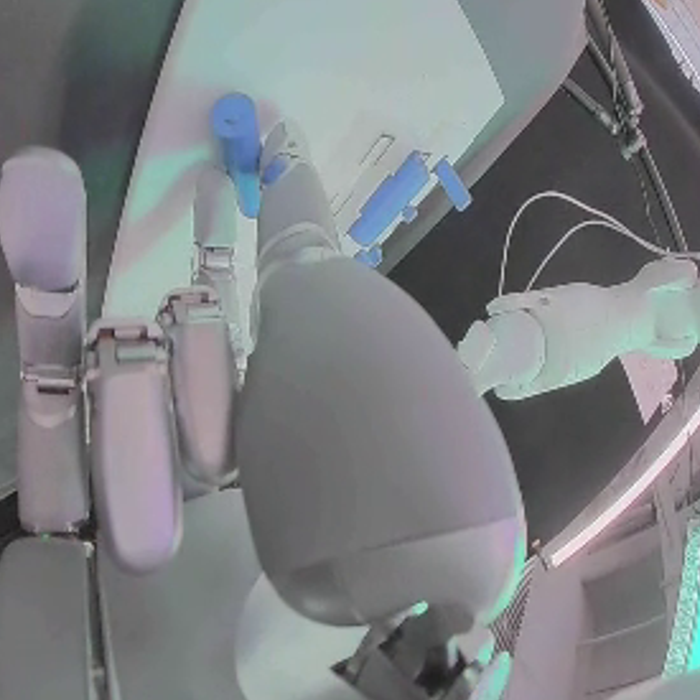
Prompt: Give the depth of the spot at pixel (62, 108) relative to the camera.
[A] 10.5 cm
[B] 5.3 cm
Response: B

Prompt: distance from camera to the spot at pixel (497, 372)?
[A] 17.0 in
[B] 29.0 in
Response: A

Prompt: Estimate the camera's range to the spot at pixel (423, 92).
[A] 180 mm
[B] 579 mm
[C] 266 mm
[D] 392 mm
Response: A

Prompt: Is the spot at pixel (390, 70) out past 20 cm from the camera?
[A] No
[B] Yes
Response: A

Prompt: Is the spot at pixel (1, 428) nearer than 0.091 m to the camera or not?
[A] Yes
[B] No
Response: B

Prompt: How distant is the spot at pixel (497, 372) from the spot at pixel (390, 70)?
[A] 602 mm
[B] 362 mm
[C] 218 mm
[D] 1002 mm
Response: B

